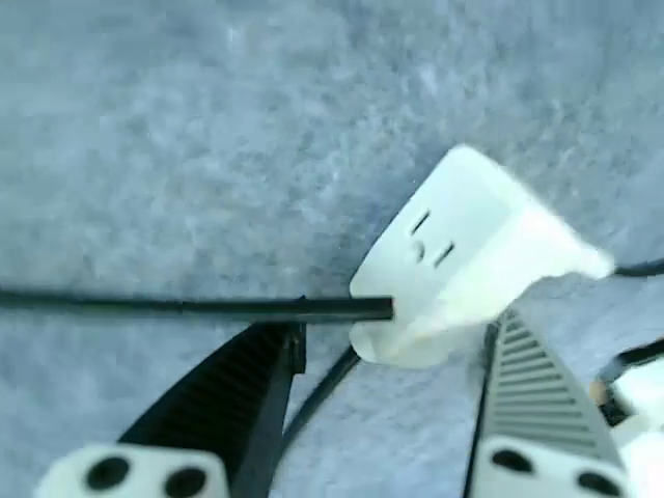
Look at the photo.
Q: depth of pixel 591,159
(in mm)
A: 125 mm
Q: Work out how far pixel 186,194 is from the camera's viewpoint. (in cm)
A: 9.9 cm
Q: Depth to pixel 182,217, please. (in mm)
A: 102 mm
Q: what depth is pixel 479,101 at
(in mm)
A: 105 mm
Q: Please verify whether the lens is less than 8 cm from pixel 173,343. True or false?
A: false
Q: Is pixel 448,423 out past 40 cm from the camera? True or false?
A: false
